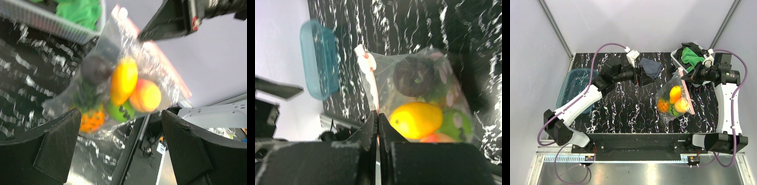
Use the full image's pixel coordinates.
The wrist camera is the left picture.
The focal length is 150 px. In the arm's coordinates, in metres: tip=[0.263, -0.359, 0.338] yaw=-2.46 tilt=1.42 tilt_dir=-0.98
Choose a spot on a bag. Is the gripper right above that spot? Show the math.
Bag: pixel (154, 61)
Going straight down, the gripper lands at: (55, 154)
Error right in the picture ≈ 0.091 m
Error up in the picture ≈ 0.139 m
Picture right, in the arm's axes = (cos(yaw), sin(yaw)) = (cos(-2.46), sin(-2.46)) = (-0.777, -0.630)
Picture up, in the arm's axes = (-sin(yaw), cos(yaw)) = (0.630, -0.777)
Move = error right × picture right + error up × picture up = 0.091 × (-0.777, -0.630) + 0.139 × (0.630, -0.777) = (0.017, -0.165) m
New position = tip + move = (0.263, -0.359) + (0.017, -0.165) = (0.280, -0.524) m
Length of the move = √(0.017² + (-0.165)²) = 0.166 m
Lined up (within 0.02 m)? 0.166 ≥ 0.02, so no
